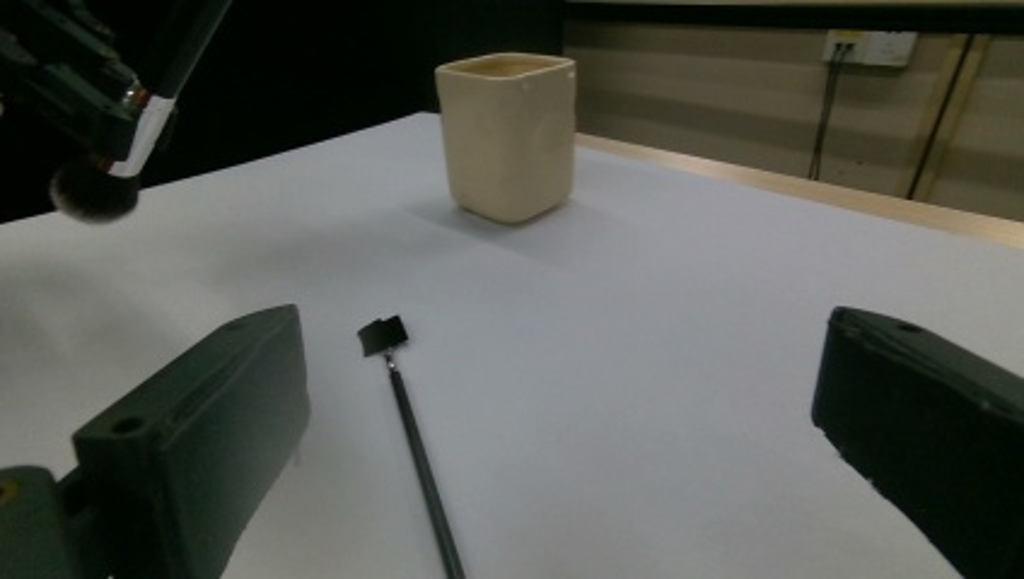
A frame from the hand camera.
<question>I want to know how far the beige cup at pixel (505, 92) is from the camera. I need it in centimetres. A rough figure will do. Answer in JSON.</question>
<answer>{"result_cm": 34}</answer>
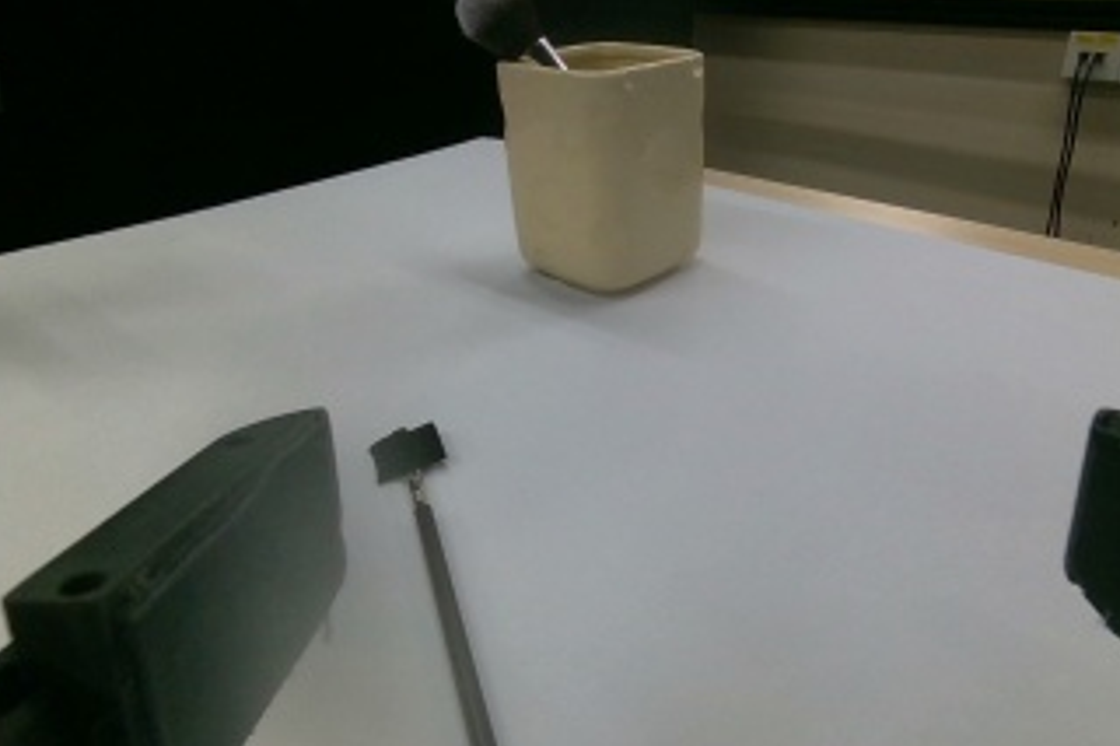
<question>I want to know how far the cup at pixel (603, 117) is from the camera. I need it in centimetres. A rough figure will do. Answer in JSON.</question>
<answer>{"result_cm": 34}</answer>
